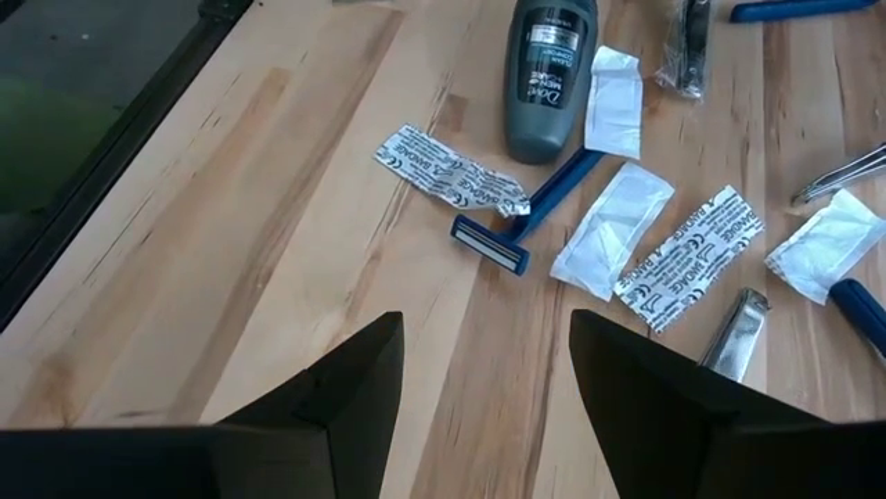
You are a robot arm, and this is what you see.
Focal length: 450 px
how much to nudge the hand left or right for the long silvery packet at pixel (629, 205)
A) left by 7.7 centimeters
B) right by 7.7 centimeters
B
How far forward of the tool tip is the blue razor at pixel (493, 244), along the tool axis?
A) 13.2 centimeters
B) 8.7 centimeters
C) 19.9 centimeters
B
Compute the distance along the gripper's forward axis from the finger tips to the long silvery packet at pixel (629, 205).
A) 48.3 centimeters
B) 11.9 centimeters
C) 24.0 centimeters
B
